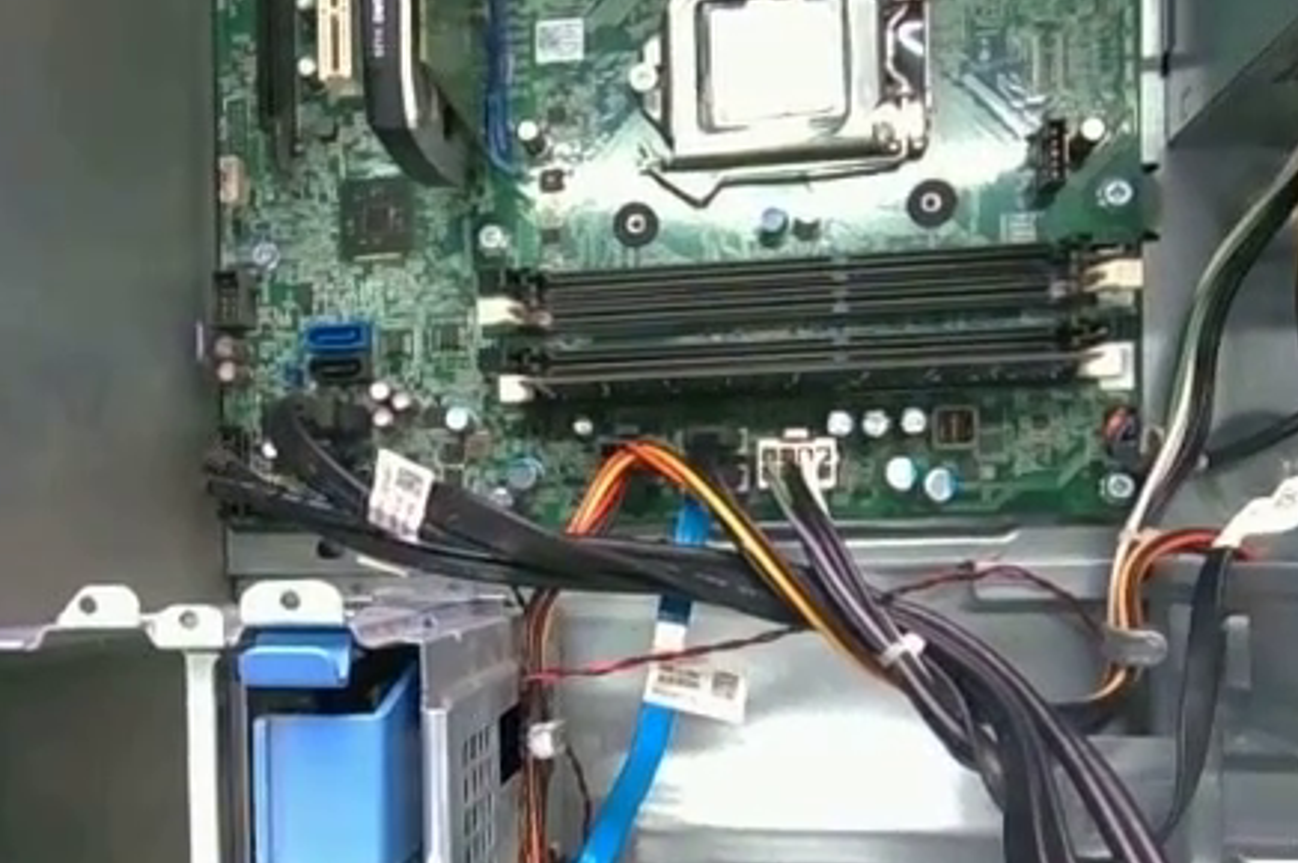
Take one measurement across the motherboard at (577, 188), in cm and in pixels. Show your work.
Physical size ≈ 24.7 cm
Edge pixels: (218, 188), (1147, 188)
Size in pixels = 1147 − 218 = 929 px
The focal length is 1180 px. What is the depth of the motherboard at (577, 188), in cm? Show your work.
Depth = focal length × physical size / size in pixels = 1180 × 24.7 / 929 = 31.4 cm
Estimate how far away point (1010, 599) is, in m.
0.308
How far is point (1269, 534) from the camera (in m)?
0.221
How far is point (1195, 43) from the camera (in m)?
0.283
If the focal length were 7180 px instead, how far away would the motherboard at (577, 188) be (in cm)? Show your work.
Depth = focal length × physical size / size in pixels = 7180 × 24.7 / 929 = 190.9 cm
